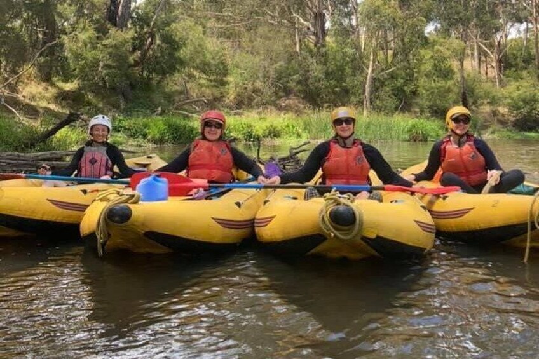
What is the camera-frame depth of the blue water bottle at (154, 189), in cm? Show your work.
Edges: (135, 188), (168, 188)
Physical span across the view: about 27.8 cm
Span in pixels = 168 - 135 = 33 px
Focal length: about 570 px
Distance from the camera = focal length * physical span / span in pixels = 570 * 27.8 / 33 = 480.2 cm
